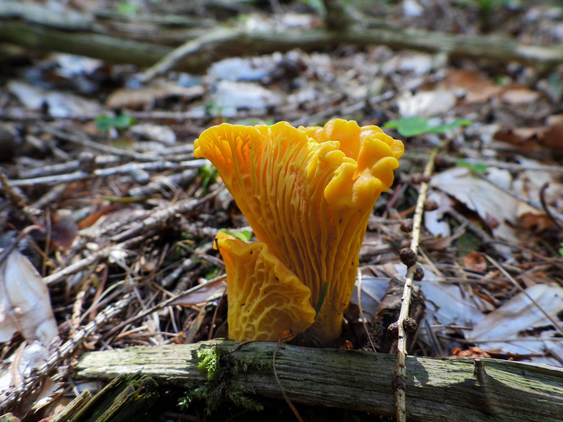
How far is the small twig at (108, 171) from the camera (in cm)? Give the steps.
Edges: (8, 182), (208, 160)
Real span ~ 14.9 cm
Span in pixels = sqrt((208 - 8)**2 + (182 - 160)**2) = 201 px
Focal length ~ 390 px
Distance = focal length * real span / span in pixels = 390 * 14.9 / 201 = 28.9 cm
